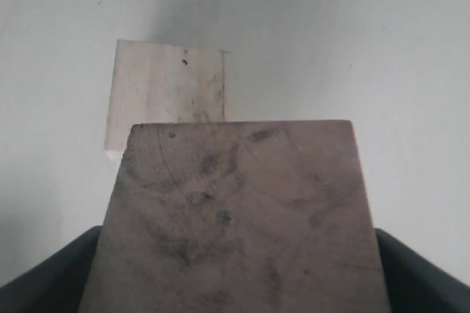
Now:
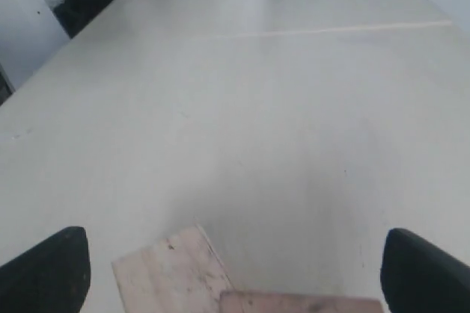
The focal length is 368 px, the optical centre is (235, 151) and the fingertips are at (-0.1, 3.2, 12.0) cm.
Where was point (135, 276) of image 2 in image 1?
[134, 71]
